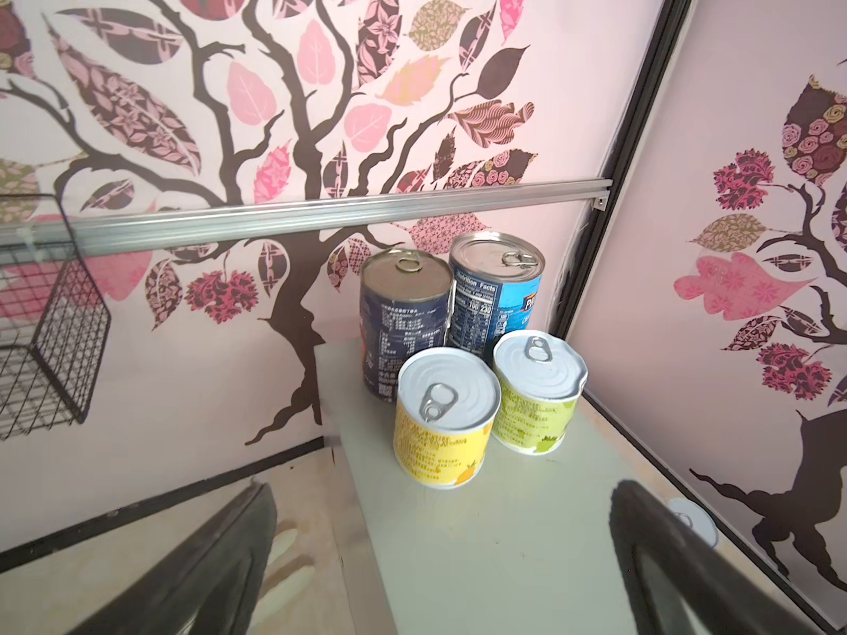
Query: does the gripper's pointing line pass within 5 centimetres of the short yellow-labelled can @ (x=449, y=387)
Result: no
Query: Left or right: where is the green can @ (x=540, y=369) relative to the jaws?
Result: right
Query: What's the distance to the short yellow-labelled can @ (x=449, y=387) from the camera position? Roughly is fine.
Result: 26 centimetres
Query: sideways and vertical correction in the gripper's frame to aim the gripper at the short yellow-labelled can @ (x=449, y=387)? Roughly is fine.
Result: 1 centimetre right, then 8 centimetres down
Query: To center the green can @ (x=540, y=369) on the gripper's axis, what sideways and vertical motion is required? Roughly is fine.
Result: 8 centimetres right; 8 centimetres down
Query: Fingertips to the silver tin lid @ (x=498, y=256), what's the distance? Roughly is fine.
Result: 24 centimetres
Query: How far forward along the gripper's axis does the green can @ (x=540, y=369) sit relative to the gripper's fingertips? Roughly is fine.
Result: 17 centimetres
